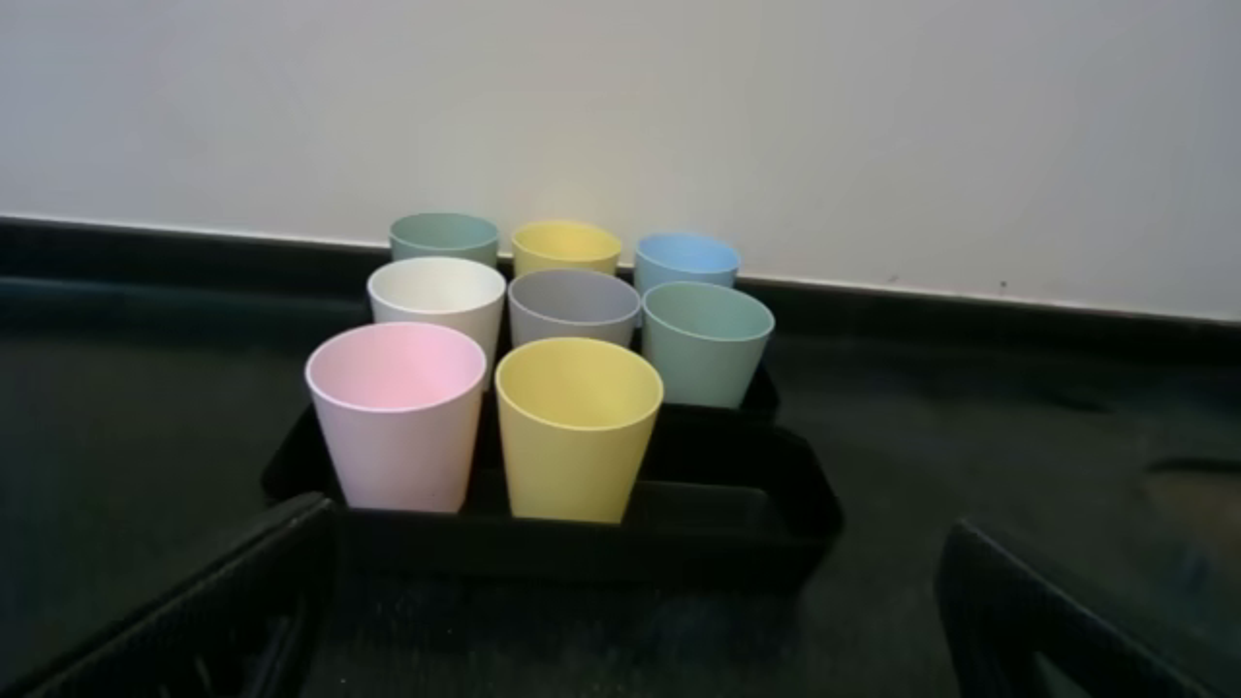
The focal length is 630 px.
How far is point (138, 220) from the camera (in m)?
0.485
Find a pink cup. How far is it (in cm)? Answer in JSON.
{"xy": [394, 371], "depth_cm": 30.9}
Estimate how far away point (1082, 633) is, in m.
0.065
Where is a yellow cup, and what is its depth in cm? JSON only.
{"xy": [578, 388], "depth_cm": 32.0}
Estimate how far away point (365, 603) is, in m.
0.272
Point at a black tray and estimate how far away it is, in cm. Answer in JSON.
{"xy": [743, 497], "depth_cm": 35.8}
